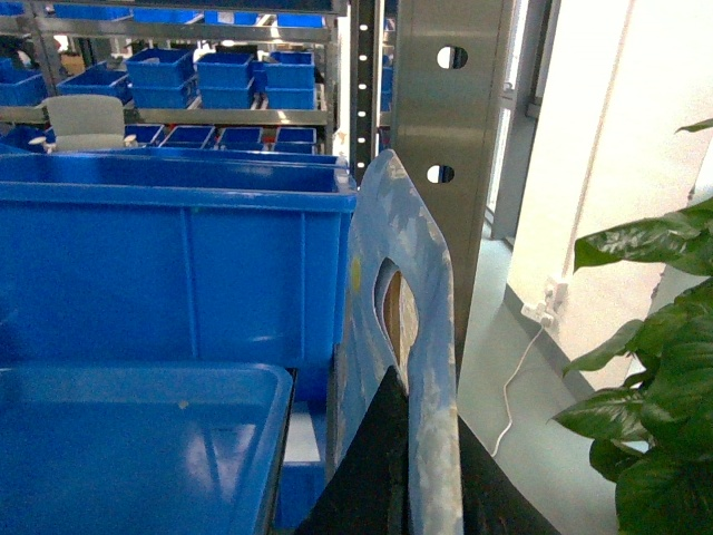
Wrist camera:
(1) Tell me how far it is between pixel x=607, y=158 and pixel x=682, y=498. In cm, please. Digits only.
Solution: 95.8
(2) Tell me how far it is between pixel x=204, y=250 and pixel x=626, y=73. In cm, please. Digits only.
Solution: 135.9
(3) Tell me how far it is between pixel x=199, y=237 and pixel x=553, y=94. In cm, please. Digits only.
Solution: 161.7
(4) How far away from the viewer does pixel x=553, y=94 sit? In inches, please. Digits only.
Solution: 63.3
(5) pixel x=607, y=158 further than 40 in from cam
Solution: yes
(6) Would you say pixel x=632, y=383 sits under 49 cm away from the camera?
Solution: no
